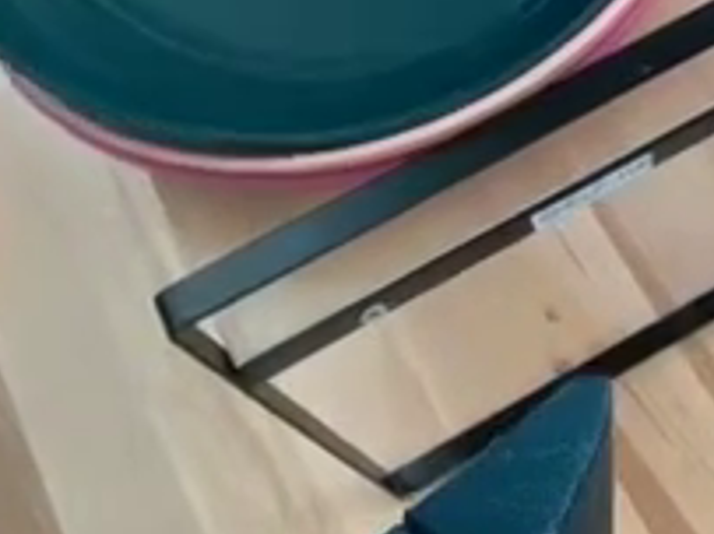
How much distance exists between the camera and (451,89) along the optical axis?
26.8 cm

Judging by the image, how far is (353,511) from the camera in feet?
1.377

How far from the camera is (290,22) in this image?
30.7 cm

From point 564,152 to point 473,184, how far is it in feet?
0.078

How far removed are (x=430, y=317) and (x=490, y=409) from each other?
1.70 inches

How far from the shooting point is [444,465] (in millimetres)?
415

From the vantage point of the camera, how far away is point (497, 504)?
3.03 inches

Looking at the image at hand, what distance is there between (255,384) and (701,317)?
0.603 ft

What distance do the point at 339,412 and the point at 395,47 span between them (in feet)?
0.583

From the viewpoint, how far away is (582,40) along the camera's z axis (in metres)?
0.254

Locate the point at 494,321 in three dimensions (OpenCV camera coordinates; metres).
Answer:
(0.052, 0.020, 0.430)

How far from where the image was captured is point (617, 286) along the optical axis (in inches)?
16.56

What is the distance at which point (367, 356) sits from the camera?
44.0 cm

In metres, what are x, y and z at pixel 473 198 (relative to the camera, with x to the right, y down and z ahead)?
(0.029, -0.017, 0.282)

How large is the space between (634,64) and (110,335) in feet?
0.902

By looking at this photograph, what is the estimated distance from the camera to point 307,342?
0.296m

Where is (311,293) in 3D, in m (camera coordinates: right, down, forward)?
(-0.009, 0.006, 0.287)
